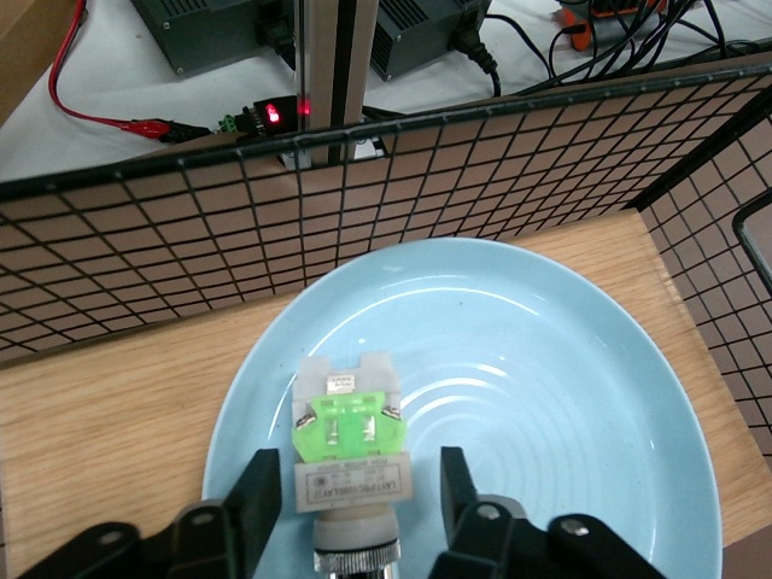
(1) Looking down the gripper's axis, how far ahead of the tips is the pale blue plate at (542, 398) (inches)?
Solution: 1.4 inches.
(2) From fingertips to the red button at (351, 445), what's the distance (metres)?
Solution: 0.012 metres.
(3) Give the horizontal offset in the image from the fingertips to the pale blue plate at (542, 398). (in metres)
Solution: 0.075 metres right.
